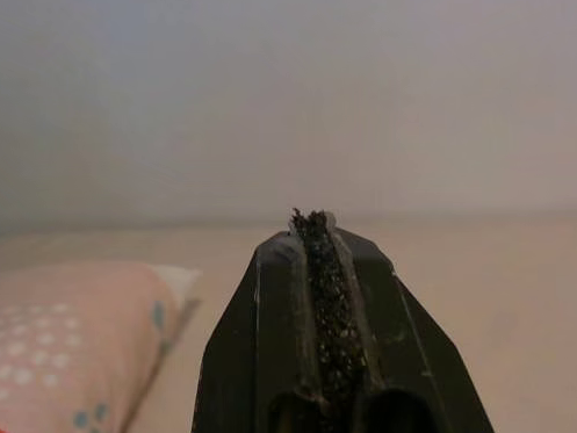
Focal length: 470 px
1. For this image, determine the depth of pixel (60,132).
83.9 cm.
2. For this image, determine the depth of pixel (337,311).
7.2 cm.
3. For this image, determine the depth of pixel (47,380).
43.2 cm.
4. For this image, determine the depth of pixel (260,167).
82.8 cm.
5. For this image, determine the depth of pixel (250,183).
84.4 cm.
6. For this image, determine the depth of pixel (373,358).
6.5 cm.
